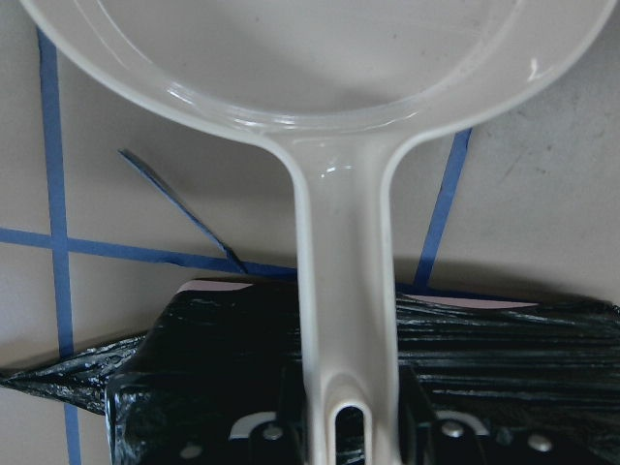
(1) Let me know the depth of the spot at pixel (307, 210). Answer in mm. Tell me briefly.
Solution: Approximately 143 millimetres.
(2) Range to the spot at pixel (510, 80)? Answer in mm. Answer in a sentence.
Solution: It's about 177 millimetres away.
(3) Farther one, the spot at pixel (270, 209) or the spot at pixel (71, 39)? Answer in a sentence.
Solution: The spot at pixel (270, 209) is the farther one.
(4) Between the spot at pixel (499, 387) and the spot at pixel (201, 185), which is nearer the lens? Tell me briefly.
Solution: Should be the spot at pixel (499, 387).
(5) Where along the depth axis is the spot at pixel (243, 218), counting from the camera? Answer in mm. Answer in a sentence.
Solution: The depth is 281 millimetres.
